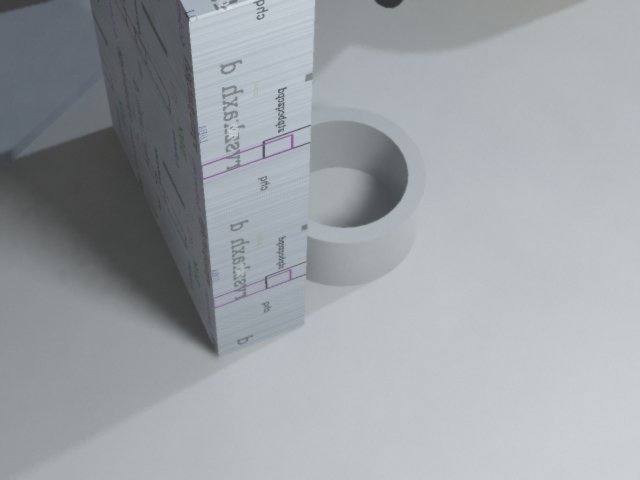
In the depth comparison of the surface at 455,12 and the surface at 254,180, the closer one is the surface at 254,180.
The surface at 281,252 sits 656 mm from the camera.
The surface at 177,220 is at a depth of 689 mm.
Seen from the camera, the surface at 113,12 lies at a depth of 648 mm.
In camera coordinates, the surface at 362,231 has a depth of 714 mm.
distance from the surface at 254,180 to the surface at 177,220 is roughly 109 mm
